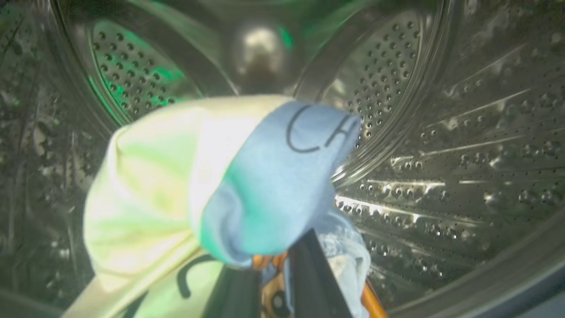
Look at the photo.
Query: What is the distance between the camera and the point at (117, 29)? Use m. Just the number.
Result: 0.250
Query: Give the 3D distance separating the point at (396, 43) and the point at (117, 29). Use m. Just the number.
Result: 0.351
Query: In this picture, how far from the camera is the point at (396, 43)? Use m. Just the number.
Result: 0.280
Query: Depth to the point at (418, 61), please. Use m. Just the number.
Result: 0.287
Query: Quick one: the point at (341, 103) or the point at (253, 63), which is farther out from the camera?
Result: point at (341, 103)
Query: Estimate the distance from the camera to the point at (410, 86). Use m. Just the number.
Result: 0.305
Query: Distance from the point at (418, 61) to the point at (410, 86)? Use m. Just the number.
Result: 0.034
